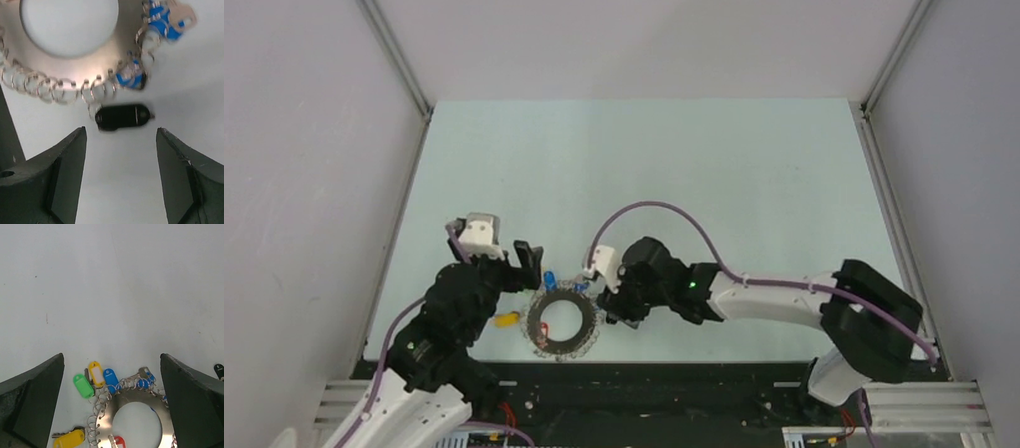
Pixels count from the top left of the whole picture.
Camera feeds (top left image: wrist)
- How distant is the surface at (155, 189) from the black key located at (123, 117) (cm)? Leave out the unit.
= 7.4
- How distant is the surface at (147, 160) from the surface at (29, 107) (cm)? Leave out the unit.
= 11.9
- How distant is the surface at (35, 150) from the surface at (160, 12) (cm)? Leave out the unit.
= 16.9
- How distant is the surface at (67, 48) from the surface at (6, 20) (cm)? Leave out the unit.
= 6.1
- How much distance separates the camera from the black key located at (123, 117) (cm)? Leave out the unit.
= 20.2
